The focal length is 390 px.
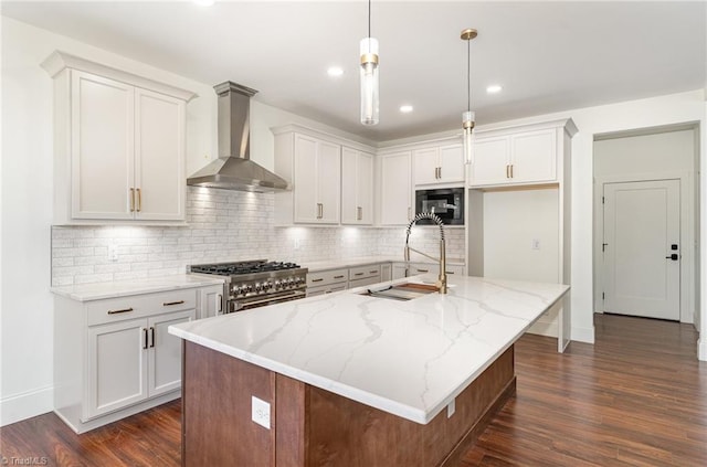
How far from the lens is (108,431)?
2.52 m

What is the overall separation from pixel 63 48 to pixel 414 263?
412cm

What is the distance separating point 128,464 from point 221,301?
1.26 meters

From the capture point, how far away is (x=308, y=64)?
10.8 feet

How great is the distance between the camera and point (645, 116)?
13.5 feet

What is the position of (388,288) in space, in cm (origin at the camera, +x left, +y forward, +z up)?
(-25, 283, -40)

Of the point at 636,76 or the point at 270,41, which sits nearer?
the point at 270,41

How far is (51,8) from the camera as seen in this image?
2473mm

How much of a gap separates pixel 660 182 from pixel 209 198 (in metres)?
6.02

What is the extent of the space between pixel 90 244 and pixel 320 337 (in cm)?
240

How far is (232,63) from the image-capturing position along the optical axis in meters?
3.27

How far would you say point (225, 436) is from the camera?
1572mm

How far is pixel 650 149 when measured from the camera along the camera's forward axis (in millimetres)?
5520

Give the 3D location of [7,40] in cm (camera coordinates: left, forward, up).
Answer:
(232, 261, 130)

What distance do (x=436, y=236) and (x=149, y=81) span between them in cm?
395

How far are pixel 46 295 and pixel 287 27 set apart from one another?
2.55 m

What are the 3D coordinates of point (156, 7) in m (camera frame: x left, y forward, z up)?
(1.24, 2.43, 1.42)

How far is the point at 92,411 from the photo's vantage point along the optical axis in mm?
2479

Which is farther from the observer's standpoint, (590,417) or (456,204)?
(456,204)

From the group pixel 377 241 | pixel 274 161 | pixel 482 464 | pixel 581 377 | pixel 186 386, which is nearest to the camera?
pixel 186 386

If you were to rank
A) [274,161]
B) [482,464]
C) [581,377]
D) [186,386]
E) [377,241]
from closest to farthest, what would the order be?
1. [186,386]
2. [482,464]
3. [581,377]
4. [274,161]
5. [377,241]

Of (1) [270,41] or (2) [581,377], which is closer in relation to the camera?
(1) [270,41]

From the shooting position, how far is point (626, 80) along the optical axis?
360cm
